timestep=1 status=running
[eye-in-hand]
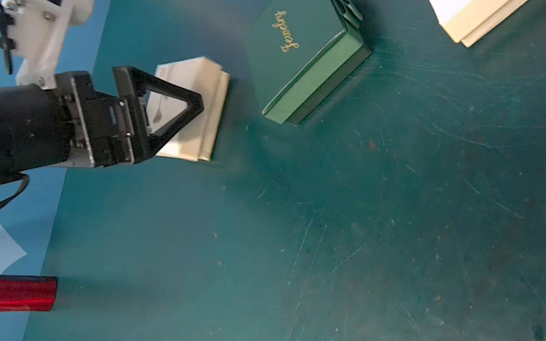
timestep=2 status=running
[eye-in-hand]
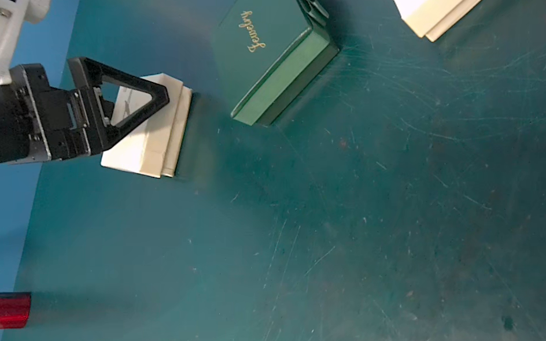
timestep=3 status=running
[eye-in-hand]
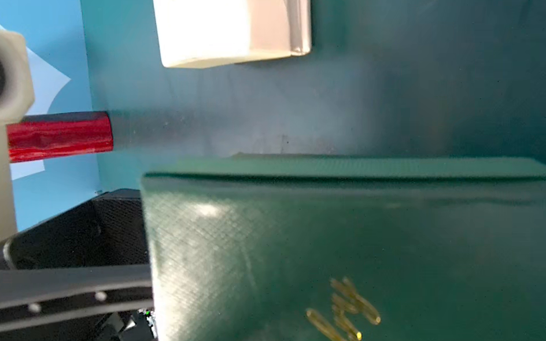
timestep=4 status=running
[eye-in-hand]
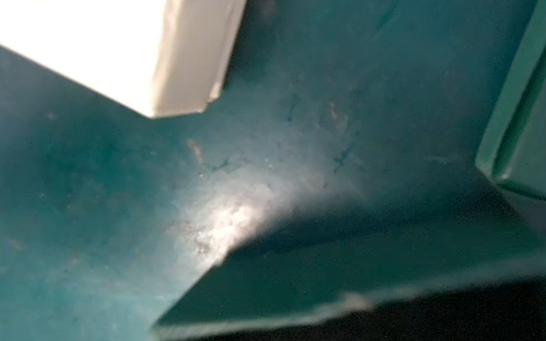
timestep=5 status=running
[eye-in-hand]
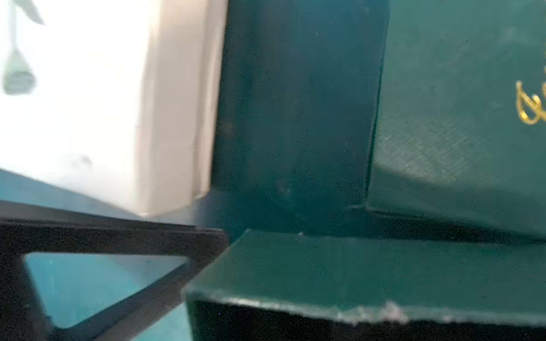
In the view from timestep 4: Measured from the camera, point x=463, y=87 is 0.090 m away.
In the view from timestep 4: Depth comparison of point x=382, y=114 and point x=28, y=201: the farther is point x=28, y=201.
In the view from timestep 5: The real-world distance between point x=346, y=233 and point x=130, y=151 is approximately 0.071 m.
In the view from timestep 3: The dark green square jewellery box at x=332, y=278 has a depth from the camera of 0.071 m.
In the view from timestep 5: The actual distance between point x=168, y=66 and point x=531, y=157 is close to 0.103 m.
